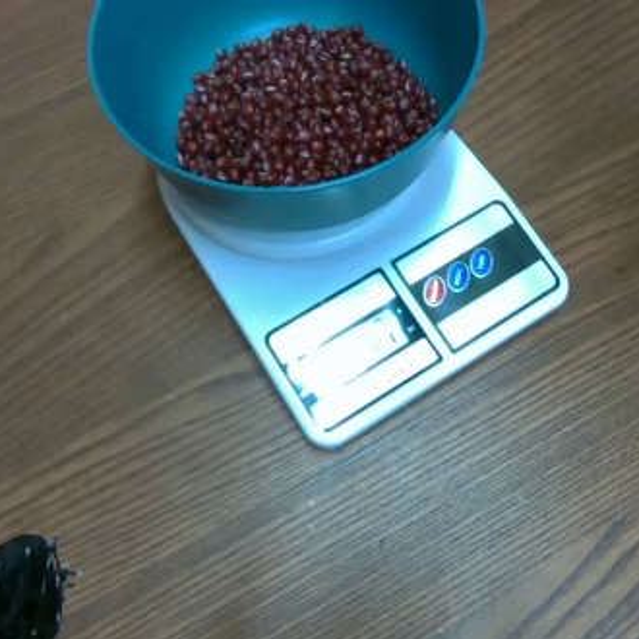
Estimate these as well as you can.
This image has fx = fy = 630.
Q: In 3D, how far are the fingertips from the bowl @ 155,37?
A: The bowl @ 155,37 is 28.9 centimetres away.
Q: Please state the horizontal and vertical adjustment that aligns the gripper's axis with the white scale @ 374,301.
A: Go 0.3 centimetres right and 4.1 centimetres down.
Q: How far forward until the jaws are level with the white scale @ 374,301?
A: Close to 21.7 centimetres.
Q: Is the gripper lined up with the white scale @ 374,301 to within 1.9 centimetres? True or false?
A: False.
